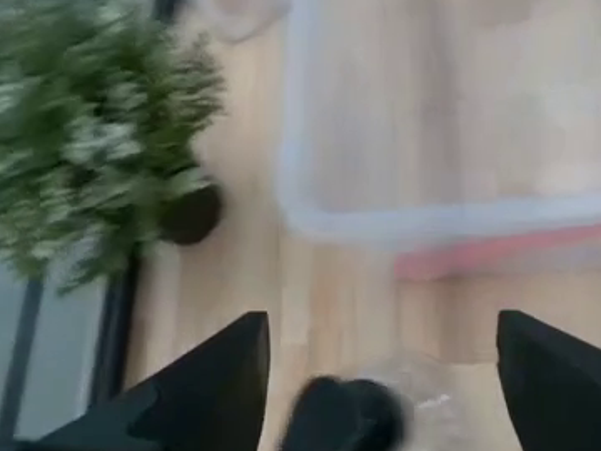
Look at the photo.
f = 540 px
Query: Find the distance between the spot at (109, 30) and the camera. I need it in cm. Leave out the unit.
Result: 30.9
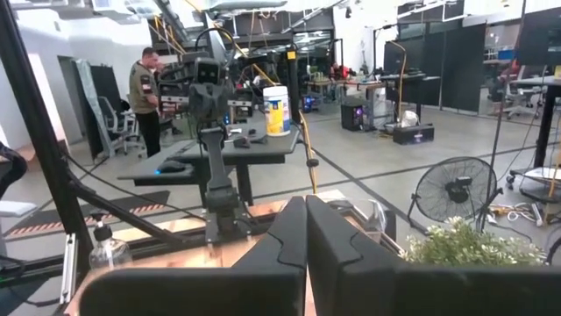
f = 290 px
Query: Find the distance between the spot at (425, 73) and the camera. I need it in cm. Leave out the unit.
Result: 492.2
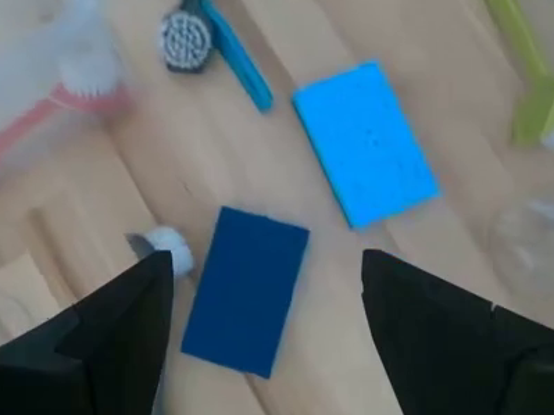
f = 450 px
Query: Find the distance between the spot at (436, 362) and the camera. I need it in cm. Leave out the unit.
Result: 7.9
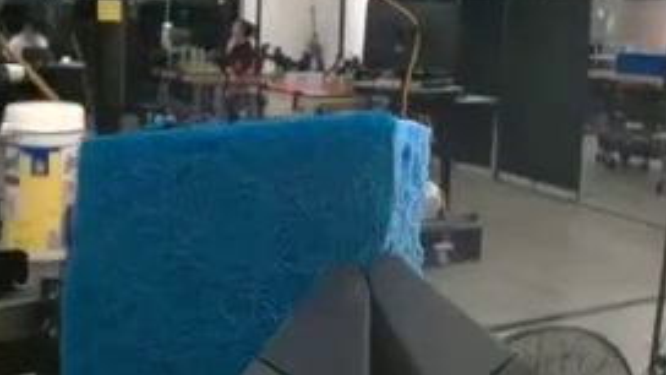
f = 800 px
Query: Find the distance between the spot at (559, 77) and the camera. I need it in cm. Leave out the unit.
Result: 550.5
